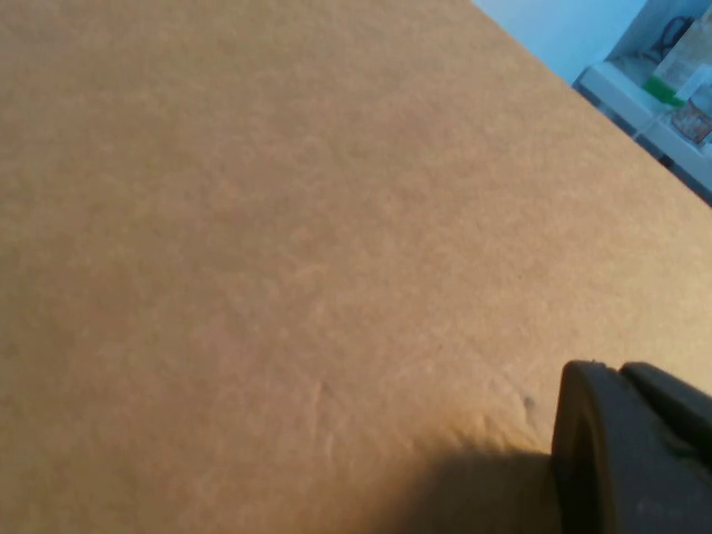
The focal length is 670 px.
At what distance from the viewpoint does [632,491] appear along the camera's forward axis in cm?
7.8

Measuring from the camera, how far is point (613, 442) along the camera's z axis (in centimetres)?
8.9

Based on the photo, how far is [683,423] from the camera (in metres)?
0.095

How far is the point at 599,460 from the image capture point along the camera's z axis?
8.8cm

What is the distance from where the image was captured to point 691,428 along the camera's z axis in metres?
0.093

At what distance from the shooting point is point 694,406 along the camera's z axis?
98 millimetres

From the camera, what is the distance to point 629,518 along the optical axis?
7.2cm
